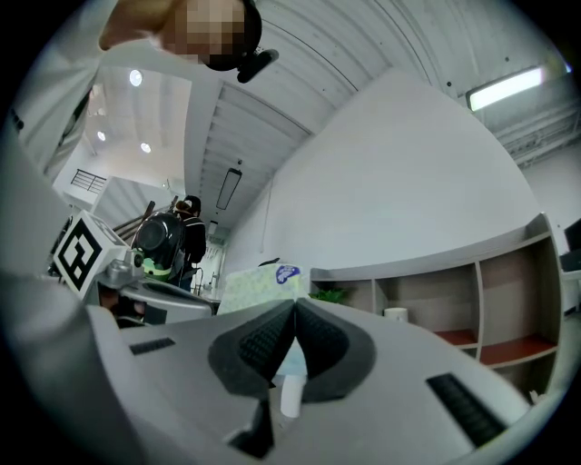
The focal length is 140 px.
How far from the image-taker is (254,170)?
209.6 centimetres

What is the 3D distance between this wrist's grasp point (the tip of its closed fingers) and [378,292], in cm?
44.9

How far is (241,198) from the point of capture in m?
2.83

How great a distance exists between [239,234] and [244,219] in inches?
14.92

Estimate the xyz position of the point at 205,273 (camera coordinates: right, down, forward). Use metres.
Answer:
(-3.788, 1.877, 5.263)

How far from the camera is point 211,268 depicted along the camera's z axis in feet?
17.98

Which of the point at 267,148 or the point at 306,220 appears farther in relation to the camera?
the point at 267,148

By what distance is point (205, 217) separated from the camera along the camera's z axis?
12.412 ft

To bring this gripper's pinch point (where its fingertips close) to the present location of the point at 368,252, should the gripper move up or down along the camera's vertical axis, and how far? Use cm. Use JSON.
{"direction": "down", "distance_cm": 4.9}

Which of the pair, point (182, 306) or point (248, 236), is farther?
point (248, 236)

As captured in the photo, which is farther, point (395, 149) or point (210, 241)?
point (210, 241)

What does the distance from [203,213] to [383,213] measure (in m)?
4.28

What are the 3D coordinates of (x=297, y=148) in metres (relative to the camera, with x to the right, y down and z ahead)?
(0.063, -1.098, 1.671)

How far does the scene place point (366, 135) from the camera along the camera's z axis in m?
0.75

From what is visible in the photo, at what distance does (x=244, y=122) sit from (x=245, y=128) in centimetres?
8.7

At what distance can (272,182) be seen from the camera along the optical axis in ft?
6.80

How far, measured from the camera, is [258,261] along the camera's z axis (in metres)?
1.62

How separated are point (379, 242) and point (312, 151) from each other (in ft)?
3.84

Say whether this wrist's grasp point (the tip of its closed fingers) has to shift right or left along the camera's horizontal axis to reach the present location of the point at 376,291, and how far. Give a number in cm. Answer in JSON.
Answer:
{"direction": "right", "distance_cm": 28.7}

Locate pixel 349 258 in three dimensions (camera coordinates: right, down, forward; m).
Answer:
(0.286, 0.140, 0.660)

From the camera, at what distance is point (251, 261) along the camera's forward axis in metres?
1.85

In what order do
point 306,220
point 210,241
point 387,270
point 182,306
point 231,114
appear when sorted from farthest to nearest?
point 210,241 → point 231,114 → point 306,220 → point 387,270 → point 182,306

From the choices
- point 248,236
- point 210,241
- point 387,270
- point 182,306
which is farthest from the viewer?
point 210,241

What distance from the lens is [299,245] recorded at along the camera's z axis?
1035 millimetres

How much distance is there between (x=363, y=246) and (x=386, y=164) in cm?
45.2

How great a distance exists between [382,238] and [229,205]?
3.29 m

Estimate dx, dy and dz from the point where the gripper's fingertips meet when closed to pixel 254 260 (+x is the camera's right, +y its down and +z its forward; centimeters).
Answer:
(-49.0, 33.3, 163.5)
